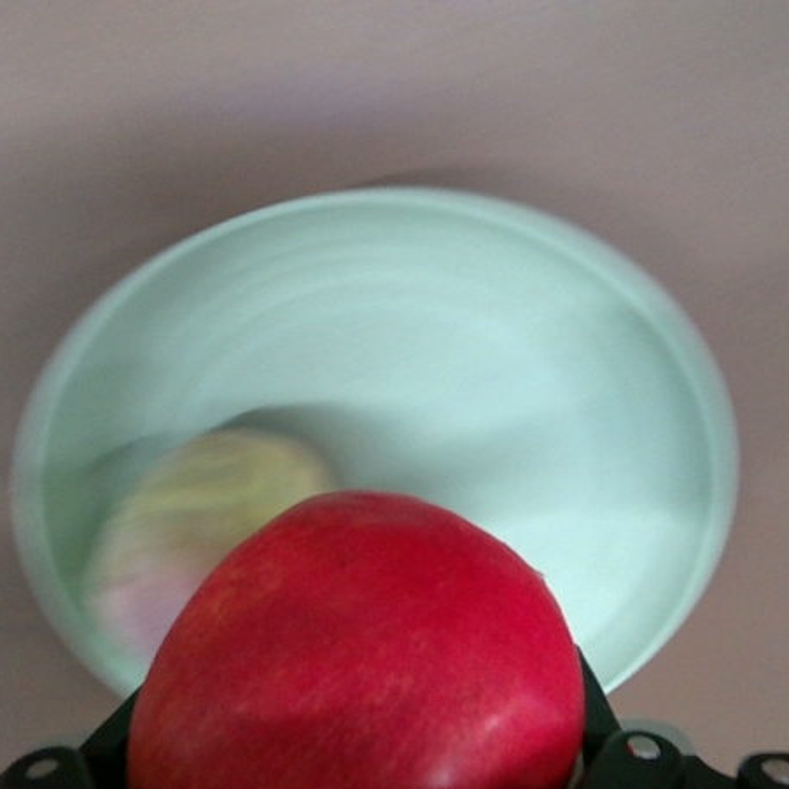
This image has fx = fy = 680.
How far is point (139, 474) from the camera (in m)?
0.22
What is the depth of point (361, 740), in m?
0.09
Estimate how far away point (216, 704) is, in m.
0.10
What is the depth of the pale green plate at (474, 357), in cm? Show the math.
Physical size ≈ 24.5 cm
Edge pixels: (17, 442), (733, 437)
Size in the image = √((733 − 17)² + (442 − 437)²) = 716 px
Distance = focal length × physical size ÷ size in the image = 680 × 24.5 ÷ 716 = 23.3 cm
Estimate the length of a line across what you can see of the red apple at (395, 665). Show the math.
Physical size ≈ 7.0 cm
Edge pixels: (153, 665), (578, 665)
Size in the image = 578 − 153 = 425 px
